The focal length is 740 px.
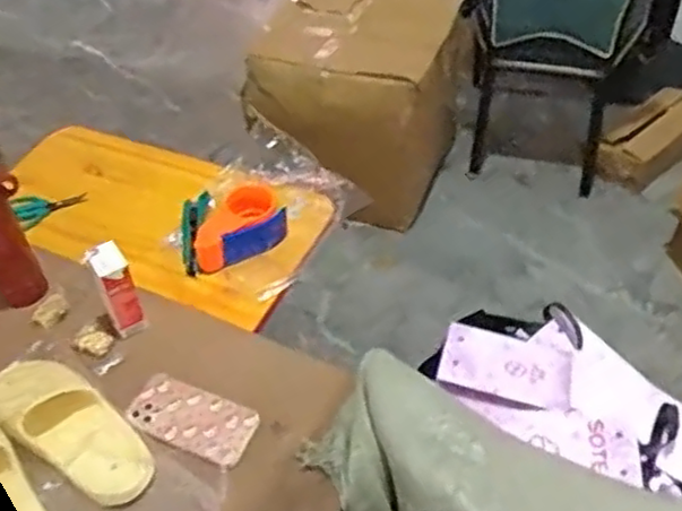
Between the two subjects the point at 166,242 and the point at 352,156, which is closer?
the point at 166,242

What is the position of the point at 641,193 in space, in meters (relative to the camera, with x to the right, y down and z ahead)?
(0.769, -0.158, 1.937)

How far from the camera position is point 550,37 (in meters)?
1.703

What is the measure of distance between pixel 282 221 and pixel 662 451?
59.5 centimetres

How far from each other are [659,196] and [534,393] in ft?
3.724

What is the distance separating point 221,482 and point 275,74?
1.085m

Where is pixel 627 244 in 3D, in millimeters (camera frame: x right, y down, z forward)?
(716, -27, 1896)

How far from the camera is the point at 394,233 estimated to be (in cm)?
195.5

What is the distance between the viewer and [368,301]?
1772 millimetres

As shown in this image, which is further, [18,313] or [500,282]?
[500,282]

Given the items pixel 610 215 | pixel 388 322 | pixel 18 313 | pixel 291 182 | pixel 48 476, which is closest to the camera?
pixel 48 476

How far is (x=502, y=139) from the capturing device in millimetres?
2095

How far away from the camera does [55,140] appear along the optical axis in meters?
1.288

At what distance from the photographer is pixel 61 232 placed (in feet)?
3.667

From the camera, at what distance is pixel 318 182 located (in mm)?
1201

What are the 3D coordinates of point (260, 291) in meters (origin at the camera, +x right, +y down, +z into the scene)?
(-0.113, 0.050, 1.042)

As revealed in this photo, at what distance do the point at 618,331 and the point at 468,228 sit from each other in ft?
1.756

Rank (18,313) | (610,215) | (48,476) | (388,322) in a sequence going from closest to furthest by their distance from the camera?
(48,476) < (18,313) < (388,322) < (610,215)

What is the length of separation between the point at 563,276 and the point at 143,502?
1.212 meters

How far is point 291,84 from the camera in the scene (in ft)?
5.562

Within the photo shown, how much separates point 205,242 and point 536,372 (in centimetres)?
49.1

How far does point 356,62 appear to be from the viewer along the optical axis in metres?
1.780

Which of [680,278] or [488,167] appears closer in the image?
[680,278]
